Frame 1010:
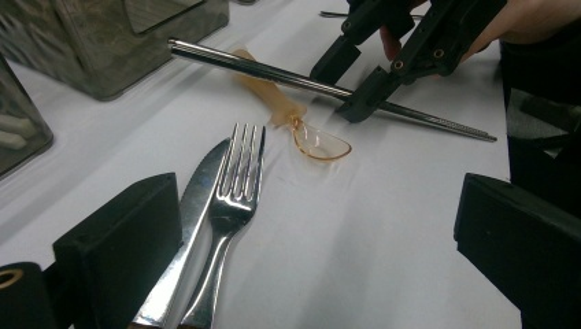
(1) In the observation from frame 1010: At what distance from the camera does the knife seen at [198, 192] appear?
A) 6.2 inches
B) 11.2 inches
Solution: A)
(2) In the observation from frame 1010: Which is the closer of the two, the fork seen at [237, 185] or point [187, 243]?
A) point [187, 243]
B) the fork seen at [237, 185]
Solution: A)
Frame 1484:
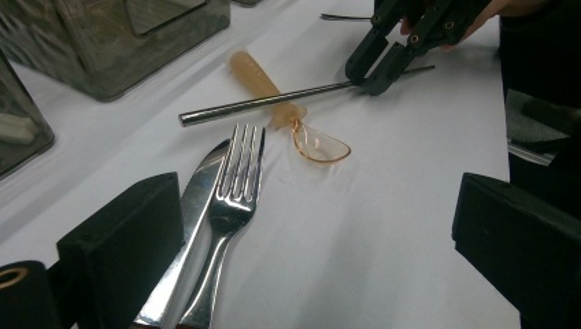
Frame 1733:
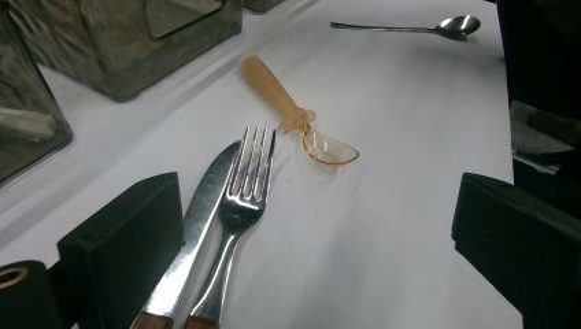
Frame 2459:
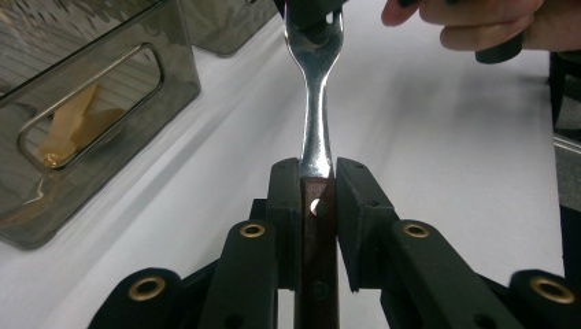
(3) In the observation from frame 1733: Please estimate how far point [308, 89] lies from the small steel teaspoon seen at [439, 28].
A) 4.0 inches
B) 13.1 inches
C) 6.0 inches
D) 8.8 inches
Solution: D)
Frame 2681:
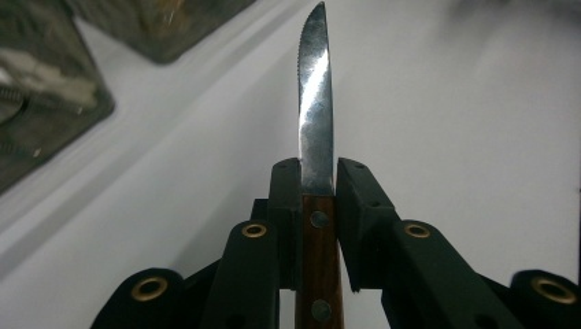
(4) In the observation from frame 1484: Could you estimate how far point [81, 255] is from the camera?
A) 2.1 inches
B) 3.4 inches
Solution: A)
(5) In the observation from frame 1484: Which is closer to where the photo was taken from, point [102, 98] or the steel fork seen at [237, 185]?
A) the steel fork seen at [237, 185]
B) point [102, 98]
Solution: A)
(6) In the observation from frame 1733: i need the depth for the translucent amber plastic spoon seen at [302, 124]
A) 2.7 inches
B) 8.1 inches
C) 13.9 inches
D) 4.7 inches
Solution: B)
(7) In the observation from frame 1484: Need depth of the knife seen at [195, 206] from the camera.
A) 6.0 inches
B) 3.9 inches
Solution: A)
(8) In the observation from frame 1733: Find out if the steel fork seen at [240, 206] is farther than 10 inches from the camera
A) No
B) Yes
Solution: A)
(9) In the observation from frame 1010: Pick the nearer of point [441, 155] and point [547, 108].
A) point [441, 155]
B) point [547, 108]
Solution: A)
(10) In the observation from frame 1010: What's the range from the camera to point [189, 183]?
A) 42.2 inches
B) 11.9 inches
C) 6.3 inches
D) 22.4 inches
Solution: C)
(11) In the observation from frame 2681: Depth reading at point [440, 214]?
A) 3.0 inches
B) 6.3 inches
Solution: B)
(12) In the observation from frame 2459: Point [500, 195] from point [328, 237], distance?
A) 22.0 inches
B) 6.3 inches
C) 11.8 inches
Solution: B)
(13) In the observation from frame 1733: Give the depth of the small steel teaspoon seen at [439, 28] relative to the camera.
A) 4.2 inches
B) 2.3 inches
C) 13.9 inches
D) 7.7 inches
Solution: C)
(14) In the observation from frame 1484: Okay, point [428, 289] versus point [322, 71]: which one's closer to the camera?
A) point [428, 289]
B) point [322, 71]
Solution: A)
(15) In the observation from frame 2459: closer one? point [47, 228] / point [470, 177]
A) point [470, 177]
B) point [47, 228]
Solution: B)
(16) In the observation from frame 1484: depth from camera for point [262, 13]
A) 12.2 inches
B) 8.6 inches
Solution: A)
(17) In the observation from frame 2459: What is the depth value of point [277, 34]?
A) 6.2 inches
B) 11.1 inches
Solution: B)
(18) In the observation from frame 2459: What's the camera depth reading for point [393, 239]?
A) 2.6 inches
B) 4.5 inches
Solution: A)
